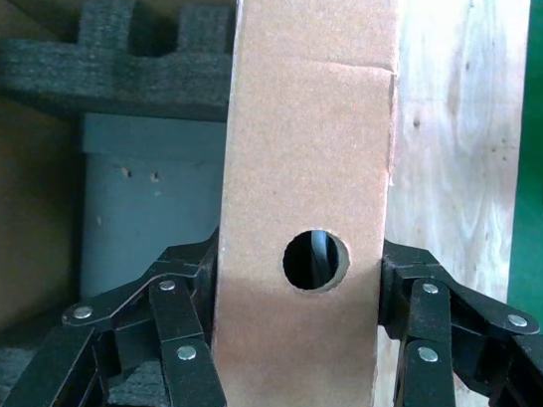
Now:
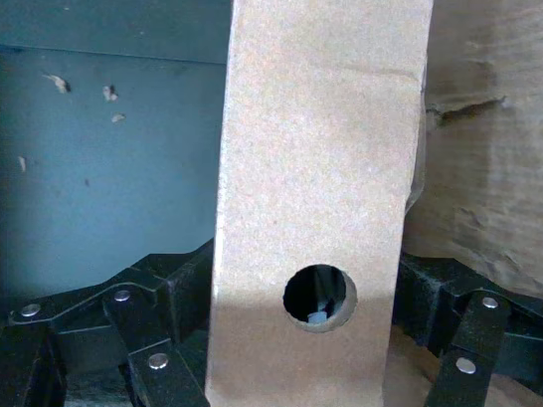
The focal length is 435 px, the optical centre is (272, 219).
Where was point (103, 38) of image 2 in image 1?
[153, 147]
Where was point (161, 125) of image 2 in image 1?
[186, 198]
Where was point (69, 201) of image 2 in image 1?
[126, 244]
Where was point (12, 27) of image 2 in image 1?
[101, 141]
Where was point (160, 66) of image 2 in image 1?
[186, 162]
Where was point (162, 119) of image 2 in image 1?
[186, 194]
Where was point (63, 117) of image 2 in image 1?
[126, 192]
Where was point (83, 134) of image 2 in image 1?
[137, 203]
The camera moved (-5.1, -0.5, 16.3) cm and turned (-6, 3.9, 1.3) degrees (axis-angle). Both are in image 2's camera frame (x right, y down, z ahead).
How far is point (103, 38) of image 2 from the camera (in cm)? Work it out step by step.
Match in image 1: (153, 147)
Lens distortion: small
Without the rotation = (153, 147) rotated by (6, -3.9, -1.3) degrees = (115, 100)
Parallax in y = 100 - 38 = 62 px
Pixels from centre = 100 - 219 = -119 px
Depth = (focal length * move down - pixels from centre * move ahead) / parallax = (435 * (-0.5) - (-119) * 16.3) / 62 = (-217.5 - (-1939.7)) / 62 = 1722.2 / 62 = 27.8 cm
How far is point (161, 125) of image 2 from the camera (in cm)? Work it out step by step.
Match in image 1: (186, 198)
Lens distortion: small
Without the rotation = (186, 198) rotated by (6, -3.9, -1.3) degrees = (153, 154)
Parallax in y = 154 - 125 = 29 px
Pixels from centre = 154 - 219 = -65 px
Depth = (focal length * move down - pixels from centre * move ahead) / parallax = (435 * (-0.5) - (-65) * 16.3) / 29 = (-217.5 - (-1059.5)) / 29 = 842 / 29 = 29.0 cm
